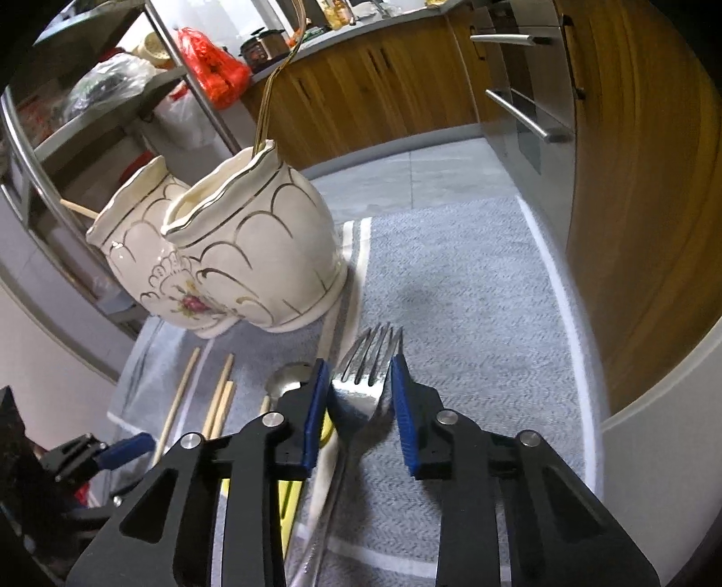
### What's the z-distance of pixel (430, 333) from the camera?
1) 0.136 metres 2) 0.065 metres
1)

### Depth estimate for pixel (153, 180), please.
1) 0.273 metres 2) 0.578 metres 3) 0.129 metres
3)

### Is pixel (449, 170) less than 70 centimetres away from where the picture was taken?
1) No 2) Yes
1)

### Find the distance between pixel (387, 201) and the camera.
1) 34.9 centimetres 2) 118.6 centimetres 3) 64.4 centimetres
2)

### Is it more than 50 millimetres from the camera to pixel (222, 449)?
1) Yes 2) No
1)

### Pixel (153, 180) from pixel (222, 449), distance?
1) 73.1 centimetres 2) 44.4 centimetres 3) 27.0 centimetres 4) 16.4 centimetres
4)

